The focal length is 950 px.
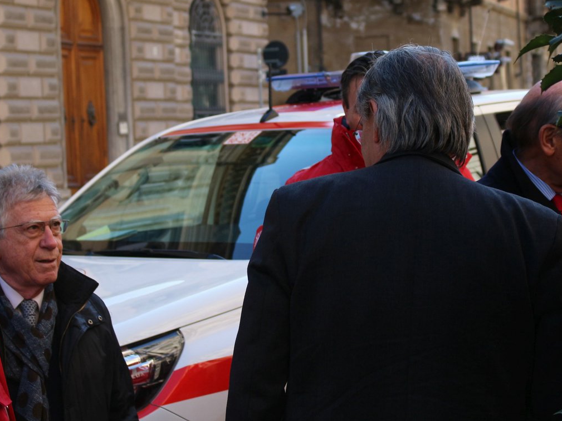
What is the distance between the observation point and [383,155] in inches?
86.9

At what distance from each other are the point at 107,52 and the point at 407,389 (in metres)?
16.7

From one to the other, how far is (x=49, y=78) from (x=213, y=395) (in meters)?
13.6

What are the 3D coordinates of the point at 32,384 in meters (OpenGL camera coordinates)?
(-0.76, -0.53, -2.95)

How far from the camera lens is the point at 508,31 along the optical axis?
35.3 meters

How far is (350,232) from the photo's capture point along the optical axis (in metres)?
2.10

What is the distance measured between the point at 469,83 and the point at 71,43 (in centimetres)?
1343

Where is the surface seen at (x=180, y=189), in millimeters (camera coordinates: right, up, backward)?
(-520, 110, -4944)

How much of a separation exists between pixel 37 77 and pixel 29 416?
13.9 meters

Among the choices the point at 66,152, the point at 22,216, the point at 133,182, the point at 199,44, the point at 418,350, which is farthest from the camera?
the point at 199,44

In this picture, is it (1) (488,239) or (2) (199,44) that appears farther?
(2) (199,44)

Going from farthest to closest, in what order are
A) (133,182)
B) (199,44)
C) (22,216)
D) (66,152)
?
(199,44)
(66,152)
(133,182)
(22,216)

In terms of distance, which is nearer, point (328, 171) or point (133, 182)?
point (328, 171)

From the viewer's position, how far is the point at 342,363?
82.4 inches

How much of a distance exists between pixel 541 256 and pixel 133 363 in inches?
72.2

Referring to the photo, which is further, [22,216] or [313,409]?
[22,216]

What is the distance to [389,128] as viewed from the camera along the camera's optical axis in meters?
2.18

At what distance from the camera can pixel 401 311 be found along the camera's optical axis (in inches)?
81.2

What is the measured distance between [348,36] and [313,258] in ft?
92.5

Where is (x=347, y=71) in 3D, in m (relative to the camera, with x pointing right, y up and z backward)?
(0.26, 0.55, -3.76)

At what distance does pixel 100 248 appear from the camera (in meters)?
4.67

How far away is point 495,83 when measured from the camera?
111 feet

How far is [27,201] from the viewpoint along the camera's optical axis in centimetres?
327
